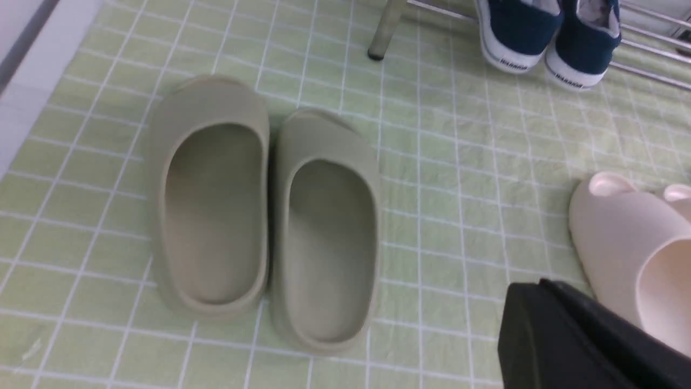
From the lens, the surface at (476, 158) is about 57.0 cm away.
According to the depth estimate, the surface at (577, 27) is 52.3 cm from the camera.
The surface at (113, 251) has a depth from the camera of 40.6 cm.
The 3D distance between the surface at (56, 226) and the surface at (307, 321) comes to 22.2 cm.
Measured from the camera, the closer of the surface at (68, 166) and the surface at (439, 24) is the surface at (68, 166).
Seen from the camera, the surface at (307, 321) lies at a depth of 39.5 cm.
